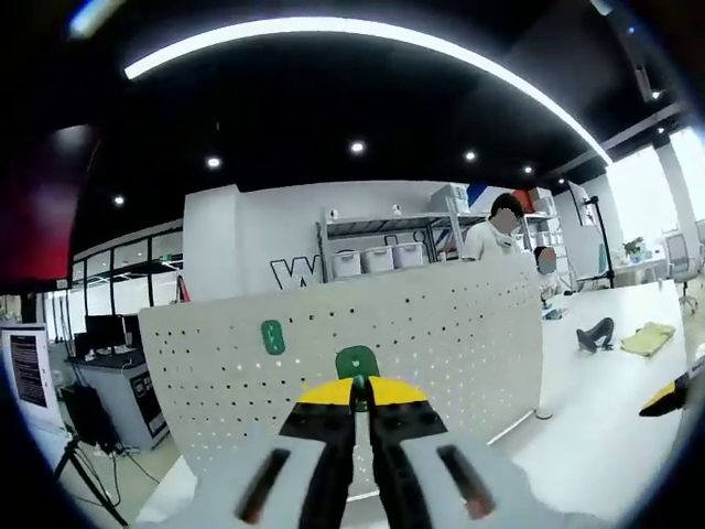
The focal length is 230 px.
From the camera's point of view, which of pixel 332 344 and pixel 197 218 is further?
pixel 197 218

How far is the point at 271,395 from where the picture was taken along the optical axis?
25.4cm

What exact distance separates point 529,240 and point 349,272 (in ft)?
9.16

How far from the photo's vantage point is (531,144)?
2.68m

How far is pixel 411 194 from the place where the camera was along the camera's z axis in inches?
124.31

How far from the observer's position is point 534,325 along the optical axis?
361mm

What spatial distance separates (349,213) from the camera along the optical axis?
289.2 centimetres

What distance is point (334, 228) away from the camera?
235.0 cm

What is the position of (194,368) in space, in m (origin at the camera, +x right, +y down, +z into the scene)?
(-0.217, 0.133, 0.235)

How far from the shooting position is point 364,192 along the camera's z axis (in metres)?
3.00

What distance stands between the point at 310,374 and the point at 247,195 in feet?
9.61

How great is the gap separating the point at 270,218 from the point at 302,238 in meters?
0.48

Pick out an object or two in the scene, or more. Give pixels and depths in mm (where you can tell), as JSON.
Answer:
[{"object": "yellow cloth", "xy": [648, 336]}, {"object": "green hook", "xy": [356, 362], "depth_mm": 130}, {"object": "white perforated mounting plate", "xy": [419, 330], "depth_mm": 306}]

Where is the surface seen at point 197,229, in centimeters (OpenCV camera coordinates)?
(-183.9, -46.0, 220.9)

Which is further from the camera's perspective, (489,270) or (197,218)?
(197,218)

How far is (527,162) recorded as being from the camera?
125.37 inches

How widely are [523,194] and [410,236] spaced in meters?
3.00

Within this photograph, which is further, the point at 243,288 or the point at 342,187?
the point at 342,187
